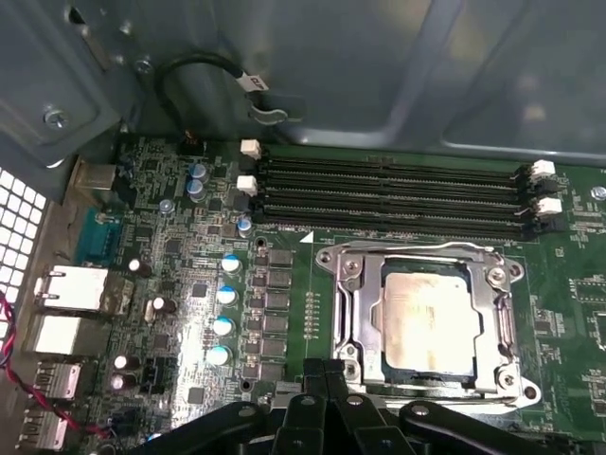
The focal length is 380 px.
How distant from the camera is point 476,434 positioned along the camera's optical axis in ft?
0.319

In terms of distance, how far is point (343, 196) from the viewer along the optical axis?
0.636 ft

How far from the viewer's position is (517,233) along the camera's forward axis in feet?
0.618

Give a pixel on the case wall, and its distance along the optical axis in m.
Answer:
(378, 76), 0.159 m

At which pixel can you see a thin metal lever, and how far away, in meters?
(418,248), 0.185 meters

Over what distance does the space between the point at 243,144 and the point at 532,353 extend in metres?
0.168

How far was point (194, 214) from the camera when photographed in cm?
19.0

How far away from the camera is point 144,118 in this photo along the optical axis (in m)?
0.188

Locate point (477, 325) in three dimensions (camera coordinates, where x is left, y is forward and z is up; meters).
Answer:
(-0.080, 0.170, -0.043)

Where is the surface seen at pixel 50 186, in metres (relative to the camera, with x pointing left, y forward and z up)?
(0.102, 0.152, 0.019)

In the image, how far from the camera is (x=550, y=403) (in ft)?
0.544

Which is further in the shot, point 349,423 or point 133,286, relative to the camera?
point 133,286

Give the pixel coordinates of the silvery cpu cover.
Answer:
(500, 326)

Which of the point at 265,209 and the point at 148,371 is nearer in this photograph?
the point at 148,371

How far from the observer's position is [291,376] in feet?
0.545

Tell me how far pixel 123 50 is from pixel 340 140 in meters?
0.110

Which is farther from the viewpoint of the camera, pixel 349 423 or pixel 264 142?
pixel 264 142

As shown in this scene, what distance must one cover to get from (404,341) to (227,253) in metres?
0.092

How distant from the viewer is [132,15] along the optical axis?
134 millimetres

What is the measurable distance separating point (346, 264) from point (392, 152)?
0.071 metres
